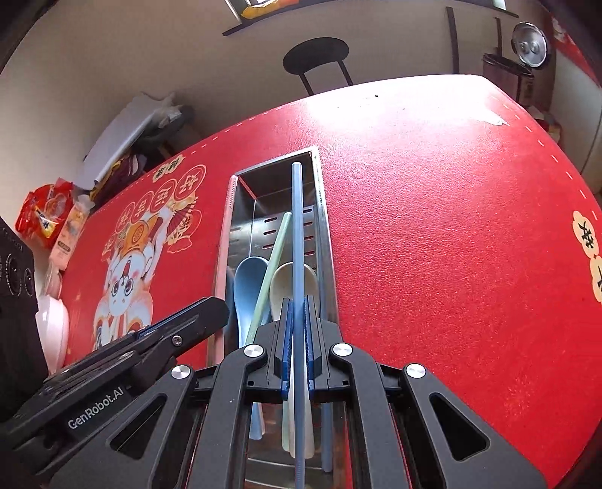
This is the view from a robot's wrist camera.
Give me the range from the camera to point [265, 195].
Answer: The camera is 0.258 m from point [265, 195].
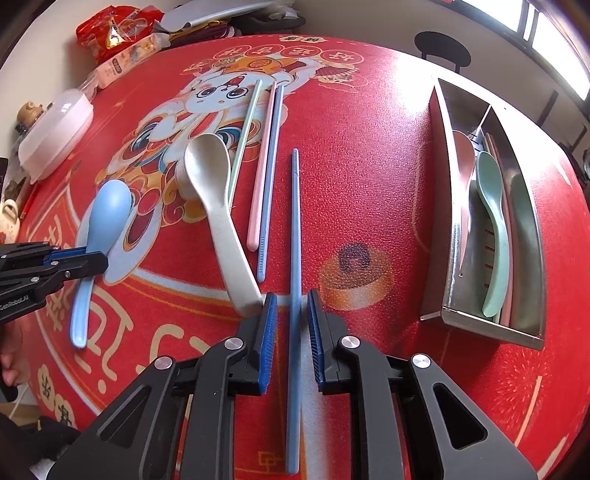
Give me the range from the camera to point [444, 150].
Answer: The camera is 0.137 m from point [444, 150].
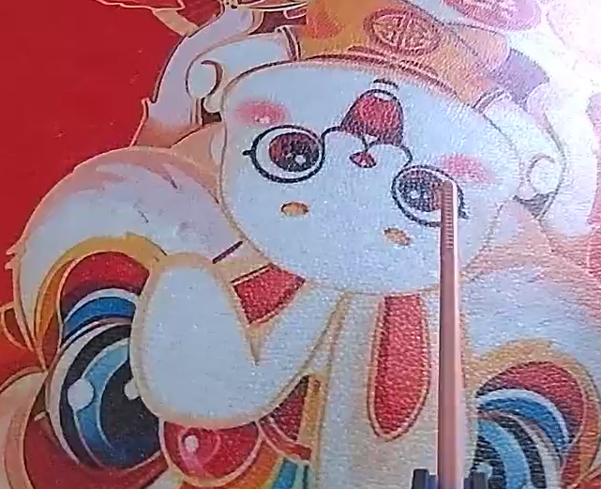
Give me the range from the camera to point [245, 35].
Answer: The camera is 0.254 m from point [245, 35].
